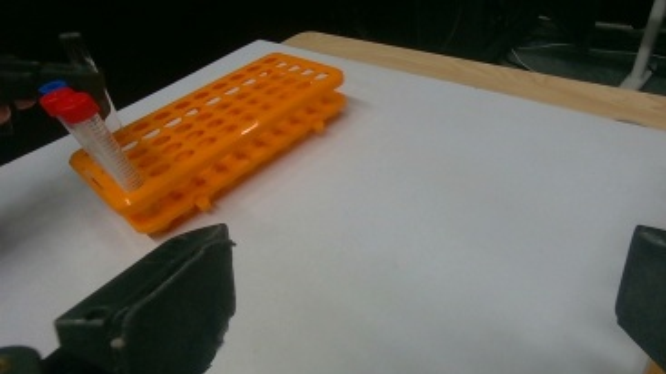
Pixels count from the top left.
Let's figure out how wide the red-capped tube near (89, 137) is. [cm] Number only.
2.3
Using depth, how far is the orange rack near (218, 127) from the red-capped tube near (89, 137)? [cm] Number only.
10.5
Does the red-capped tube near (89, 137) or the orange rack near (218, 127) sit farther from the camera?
orange rack
